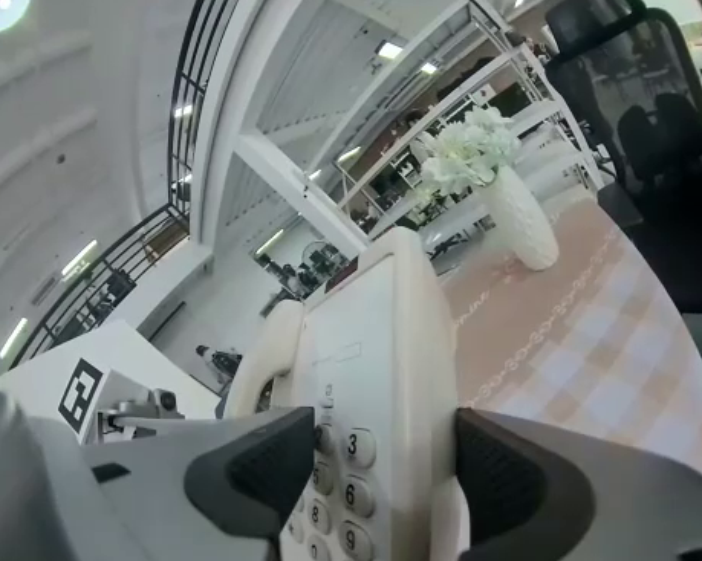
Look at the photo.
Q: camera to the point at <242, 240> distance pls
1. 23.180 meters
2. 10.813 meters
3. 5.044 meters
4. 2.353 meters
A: 3. 5.044 meters
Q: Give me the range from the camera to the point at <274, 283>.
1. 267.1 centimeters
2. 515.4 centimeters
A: 2. 515.4 centimeters
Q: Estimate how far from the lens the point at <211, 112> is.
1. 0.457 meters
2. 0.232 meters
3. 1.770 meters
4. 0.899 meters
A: 3. 1.770 meters
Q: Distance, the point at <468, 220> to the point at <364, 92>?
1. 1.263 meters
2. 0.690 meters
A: 1. 1.263 meters
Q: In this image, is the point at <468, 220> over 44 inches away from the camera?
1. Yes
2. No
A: 1. Yes
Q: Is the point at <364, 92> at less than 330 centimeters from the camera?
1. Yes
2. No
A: 1. Yes
